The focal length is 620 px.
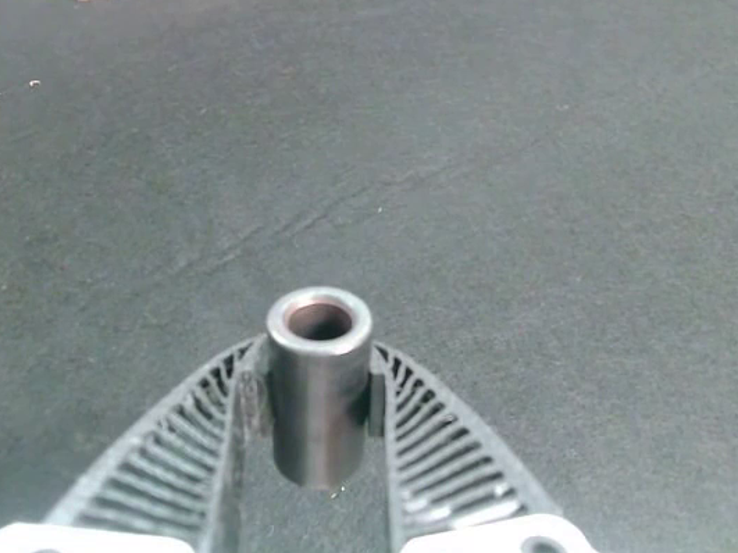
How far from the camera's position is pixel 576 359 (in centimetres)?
27.3

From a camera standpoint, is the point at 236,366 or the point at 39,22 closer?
the point at 236,366

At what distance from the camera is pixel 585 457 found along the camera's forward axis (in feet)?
0.82

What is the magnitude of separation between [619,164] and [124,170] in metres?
0.26

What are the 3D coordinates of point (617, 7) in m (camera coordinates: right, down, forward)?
(0.164, -0.178, 0.415)

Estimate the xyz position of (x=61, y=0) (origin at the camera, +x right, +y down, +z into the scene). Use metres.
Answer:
(-0.175, -0.157, 0.351)

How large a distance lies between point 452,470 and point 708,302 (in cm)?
25.1

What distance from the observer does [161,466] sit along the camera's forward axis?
0.299 feet

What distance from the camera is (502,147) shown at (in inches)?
13.17

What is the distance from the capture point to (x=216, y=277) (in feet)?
0.89

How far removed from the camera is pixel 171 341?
0.25 m

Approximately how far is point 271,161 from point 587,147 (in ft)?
0.56

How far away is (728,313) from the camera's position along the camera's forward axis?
0.972ft

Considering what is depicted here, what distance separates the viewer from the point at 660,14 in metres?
0.42

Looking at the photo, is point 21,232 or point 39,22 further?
point 39,22

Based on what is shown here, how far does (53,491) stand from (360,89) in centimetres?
24.3

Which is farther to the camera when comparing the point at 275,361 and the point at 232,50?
the point at 232,50
